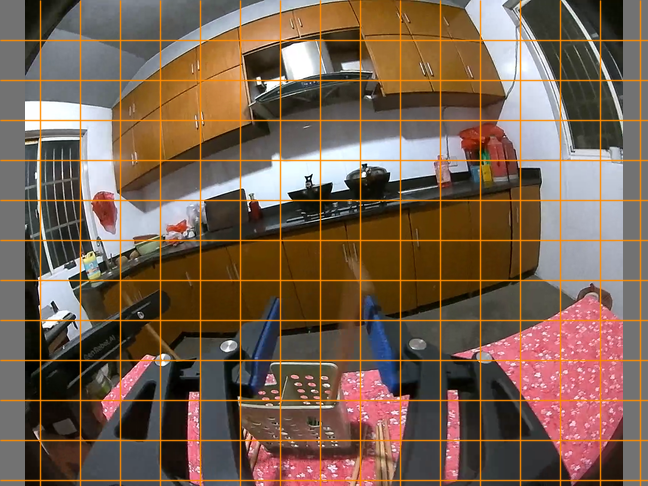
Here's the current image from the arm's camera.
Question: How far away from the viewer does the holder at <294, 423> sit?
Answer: 18.5 centimetres.

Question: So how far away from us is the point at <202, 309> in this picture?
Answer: 152.2 centimetres.

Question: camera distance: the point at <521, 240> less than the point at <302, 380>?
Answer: No.

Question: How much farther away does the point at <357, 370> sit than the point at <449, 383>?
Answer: 101.6 centimetres.

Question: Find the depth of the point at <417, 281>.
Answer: 135.5 centimetres.

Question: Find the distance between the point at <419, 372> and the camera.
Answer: 6.6 centimetres.

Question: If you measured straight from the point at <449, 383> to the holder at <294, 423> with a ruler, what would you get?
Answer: 19.8 centimetres.

